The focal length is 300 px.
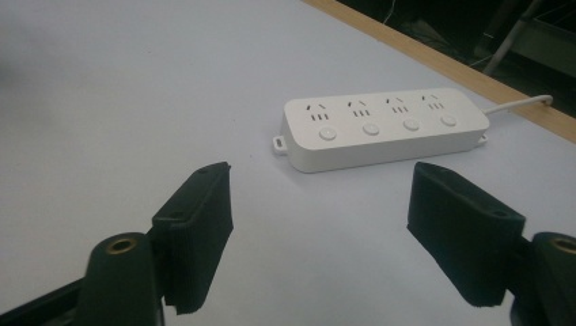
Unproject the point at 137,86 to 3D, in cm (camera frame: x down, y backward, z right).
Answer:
(-8.3, -32.0, -16.3)

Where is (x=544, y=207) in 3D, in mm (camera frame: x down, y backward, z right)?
(41, -270, 237)

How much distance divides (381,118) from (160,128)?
210 mm

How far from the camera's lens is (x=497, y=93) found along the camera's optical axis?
0.416 meters

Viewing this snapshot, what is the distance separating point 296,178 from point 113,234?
0.484 feet

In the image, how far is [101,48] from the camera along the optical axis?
0.358 m

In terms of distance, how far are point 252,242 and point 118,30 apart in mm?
349

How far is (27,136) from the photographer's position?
0.260 m

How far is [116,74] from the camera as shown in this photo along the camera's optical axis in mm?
330

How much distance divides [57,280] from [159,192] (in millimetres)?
85

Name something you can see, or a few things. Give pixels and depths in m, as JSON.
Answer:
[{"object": "power strip", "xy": [385, 127], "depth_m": 0.270}]

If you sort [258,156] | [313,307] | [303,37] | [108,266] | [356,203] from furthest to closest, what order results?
[303,37], [258,156], [356,203], [313,307], [108,266]

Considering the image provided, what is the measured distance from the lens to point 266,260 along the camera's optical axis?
0.212 m

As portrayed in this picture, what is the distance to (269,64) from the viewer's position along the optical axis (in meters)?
0.373

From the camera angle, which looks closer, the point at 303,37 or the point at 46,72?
the point at 46,72

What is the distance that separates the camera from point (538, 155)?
0.315 m

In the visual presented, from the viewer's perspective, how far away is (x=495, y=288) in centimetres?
7.2

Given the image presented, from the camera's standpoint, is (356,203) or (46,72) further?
(46,72)
